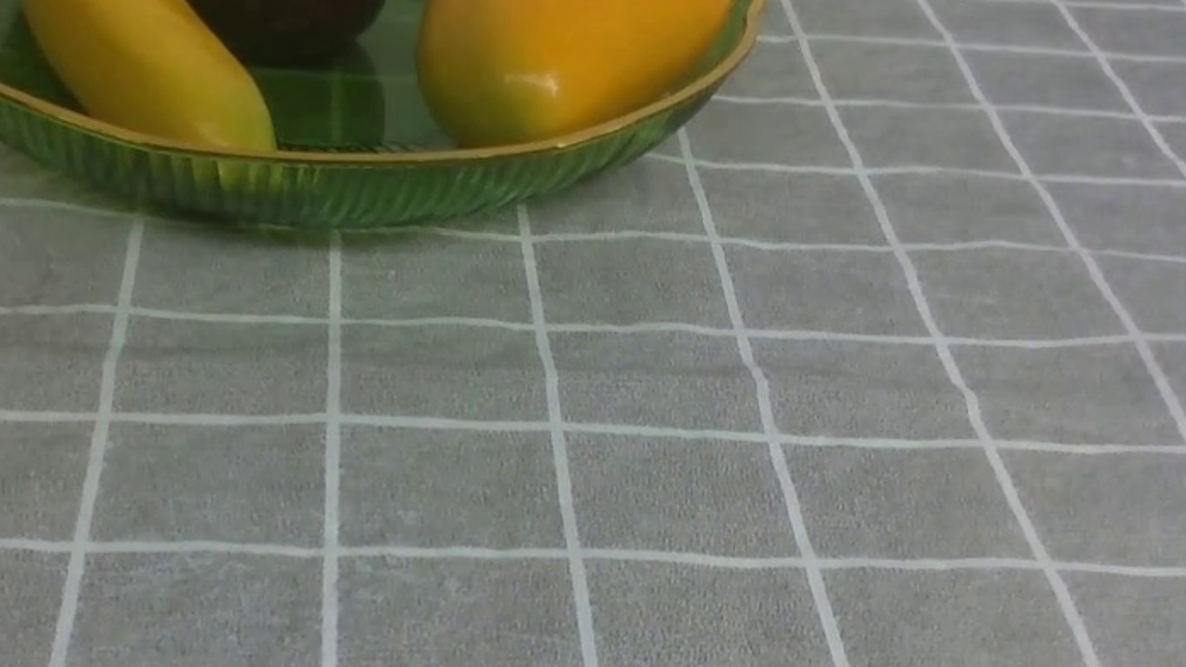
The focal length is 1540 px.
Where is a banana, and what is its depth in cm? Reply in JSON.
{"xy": [150, 72], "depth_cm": 37.6}
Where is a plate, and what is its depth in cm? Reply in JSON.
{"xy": [363, 171], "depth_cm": 35.4}
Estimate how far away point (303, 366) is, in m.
0.345
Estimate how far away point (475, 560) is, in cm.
30.5
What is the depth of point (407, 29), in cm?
46.2
